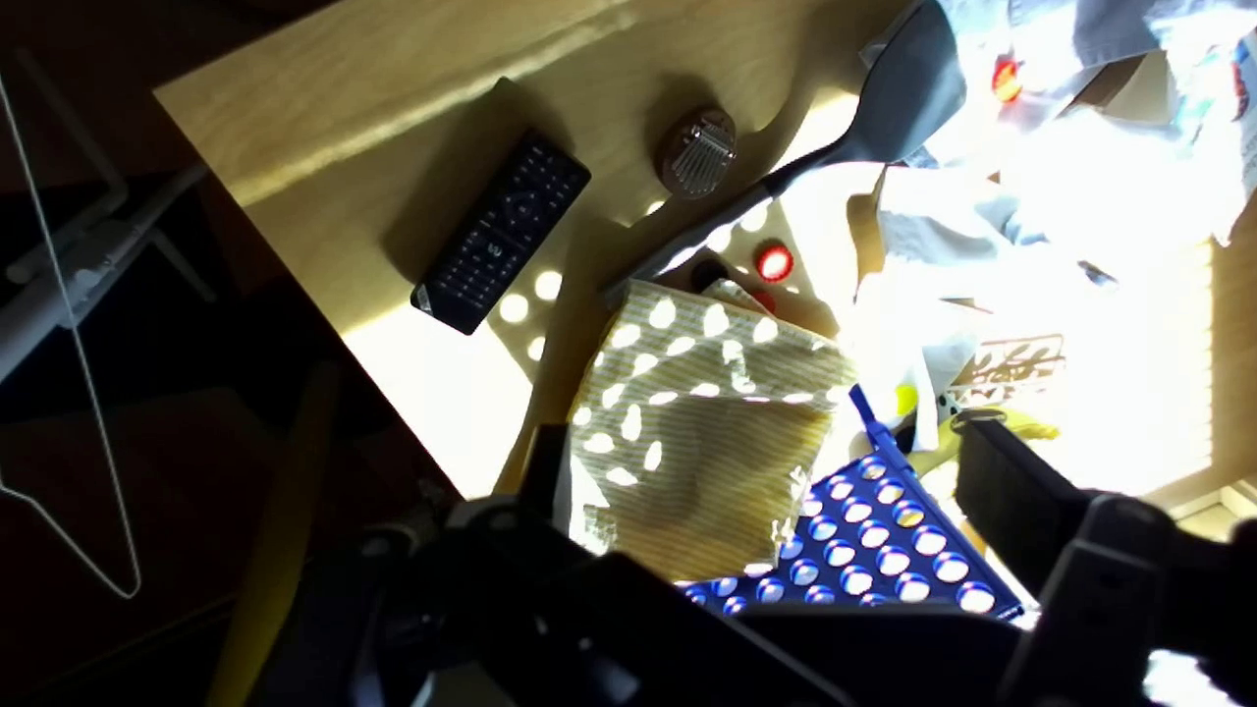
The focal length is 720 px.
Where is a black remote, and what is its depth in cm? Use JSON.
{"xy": [501, 232], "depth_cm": 51.9}
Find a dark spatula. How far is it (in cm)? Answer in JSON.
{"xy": [899, 99], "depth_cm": 50.7}
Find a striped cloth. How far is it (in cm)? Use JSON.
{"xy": [688, 442], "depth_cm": 65.6}
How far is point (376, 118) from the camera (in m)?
0.50
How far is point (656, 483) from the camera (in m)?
0.67
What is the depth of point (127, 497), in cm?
150.3
